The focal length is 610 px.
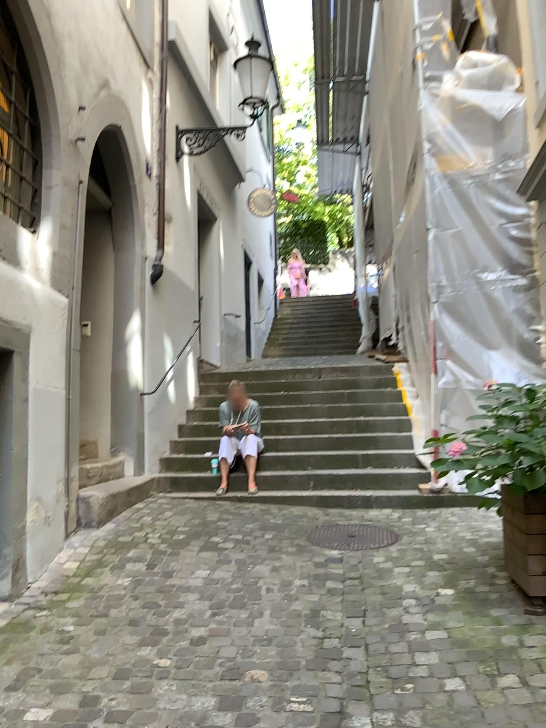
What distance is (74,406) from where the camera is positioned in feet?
14.9

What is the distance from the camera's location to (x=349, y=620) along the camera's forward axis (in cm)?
297

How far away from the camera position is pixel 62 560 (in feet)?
12.9

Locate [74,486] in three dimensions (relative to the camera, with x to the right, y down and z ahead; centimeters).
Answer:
(-147, 92, 448)

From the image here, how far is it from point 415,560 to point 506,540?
79 centimetres

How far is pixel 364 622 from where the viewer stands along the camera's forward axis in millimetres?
2934

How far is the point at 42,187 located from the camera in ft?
13.6

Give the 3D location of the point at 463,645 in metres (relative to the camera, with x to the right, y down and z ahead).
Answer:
(0.81, 1.22, 2.62)

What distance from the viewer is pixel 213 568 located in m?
3.75

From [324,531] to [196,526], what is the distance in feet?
3.17

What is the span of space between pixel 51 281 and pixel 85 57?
162 centimetres

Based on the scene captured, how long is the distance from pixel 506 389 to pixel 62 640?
2.49 meters

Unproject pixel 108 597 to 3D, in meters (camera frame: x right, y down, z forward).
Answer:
(-0.92, 1.30, 3.36)

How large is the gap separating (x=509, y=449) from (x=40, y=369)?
9.15 feet

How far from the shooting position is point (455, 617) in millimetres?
2898

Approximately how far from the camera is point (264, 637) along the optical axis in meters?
2.83

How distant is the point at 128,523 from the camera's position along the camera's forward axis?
467 centimetres

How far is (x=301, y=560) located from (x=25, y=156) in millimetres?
3240
